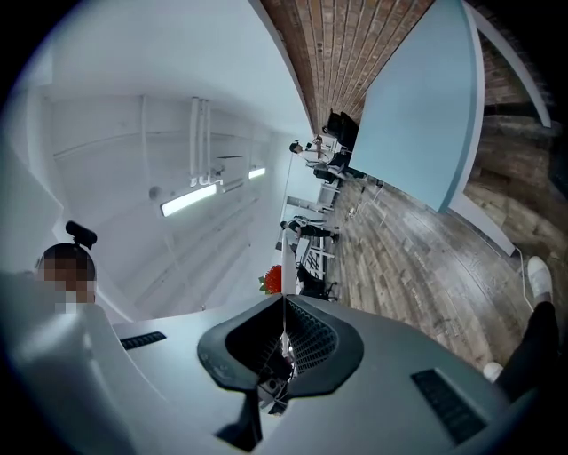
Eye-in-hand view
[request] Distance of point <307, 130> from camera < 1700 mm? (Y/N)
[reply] N
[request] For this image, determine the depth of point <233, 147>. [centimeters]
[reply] 280.3 cm
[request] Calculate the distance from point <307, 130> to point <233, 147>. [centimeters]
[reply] 185.4 cm
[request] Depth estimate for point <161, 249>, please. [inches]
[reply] 79.3 in
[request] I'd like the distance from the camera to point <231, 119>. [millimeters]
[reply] 2261 mm
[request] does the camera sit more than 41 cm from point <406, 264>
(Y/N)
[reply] Y
